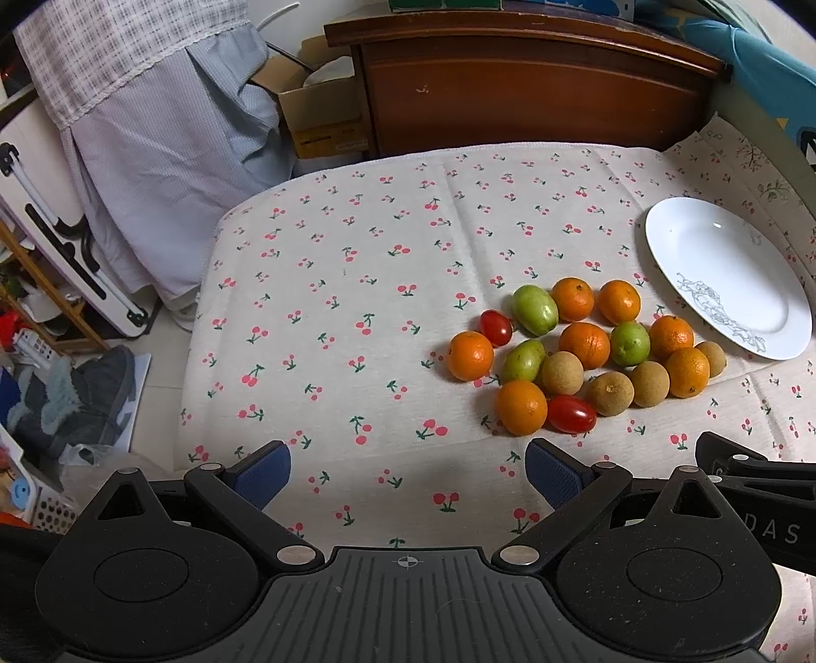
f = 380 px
A grasp on the orange at pixel (519, 401) requires a jaw opening of about 2.7 centimetres.
From the camera's viewpoint, the farther of the white plate and the cardboard box at pixel (321, 113) is the cardboard box.
